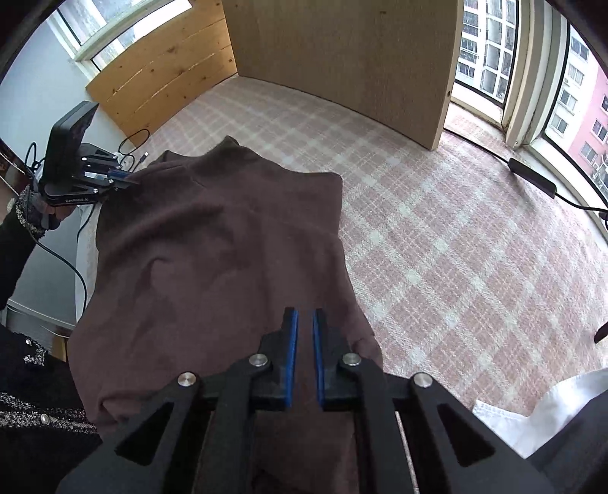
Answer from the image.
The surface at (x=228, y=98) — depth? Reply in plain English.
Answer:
The surface at (x=228, y=98) is at a depth of 51 cm.
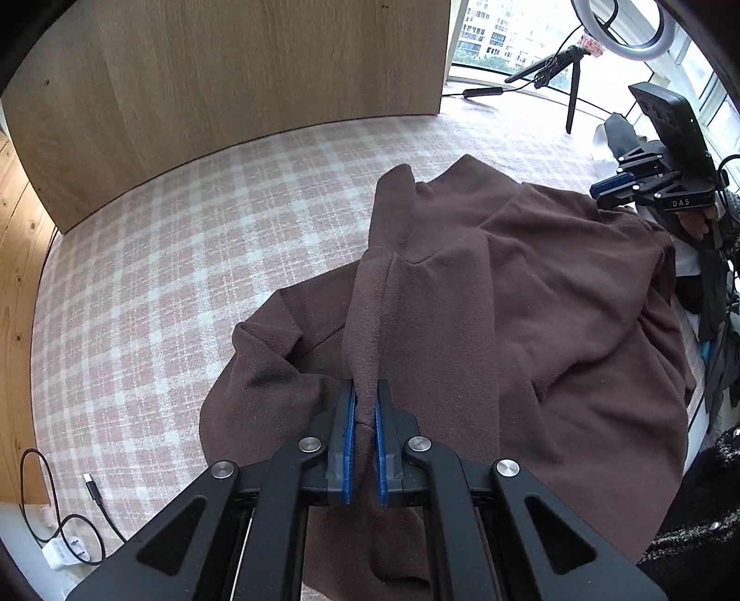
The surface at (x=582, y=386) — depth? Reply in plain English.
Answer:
The surface at (x=582, y=386) is at a depth of 15 cm.
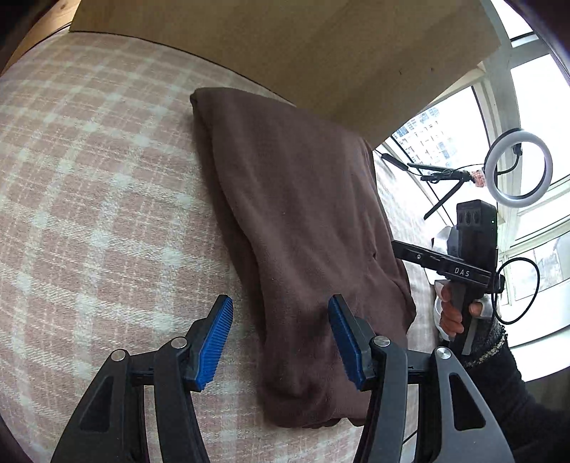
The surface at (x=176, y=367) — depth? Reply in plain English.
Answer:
The surface at (x=176, y=367) is at a depth of 6 cm.
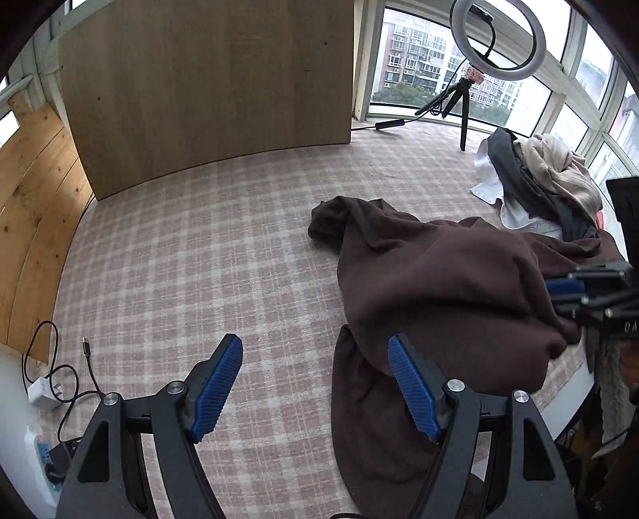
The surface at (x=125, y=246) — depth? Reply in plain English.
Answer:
The surface at (x=125, y=246) is at a depth of 29 cm.
